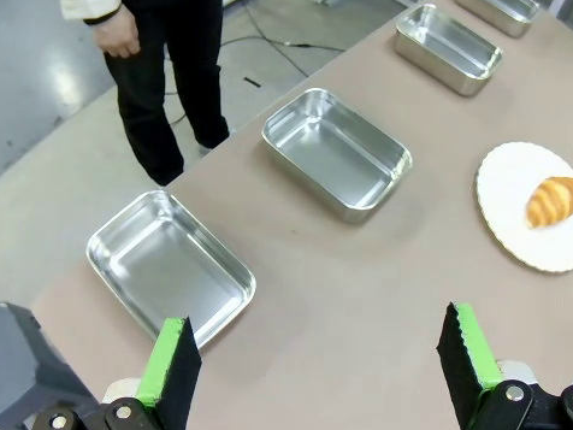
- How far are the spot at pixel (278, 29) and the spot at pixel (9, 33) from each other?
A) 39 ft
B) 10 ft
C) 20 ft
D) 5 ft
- D) 5 ft
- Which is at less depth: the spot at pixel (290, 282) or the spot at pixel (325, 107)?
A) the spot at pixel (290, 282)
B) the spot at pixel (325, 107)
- A) the spot at pixel (290, 282)
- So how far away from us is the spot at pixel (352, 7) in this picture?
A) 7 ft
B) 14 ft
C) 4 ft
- A) 7 ft
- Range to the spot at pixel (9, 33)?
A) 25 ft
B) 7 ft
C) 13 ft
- B) 7 ft
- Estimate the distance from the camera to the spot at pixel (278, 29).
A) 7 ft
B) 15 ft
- A) 7 ft
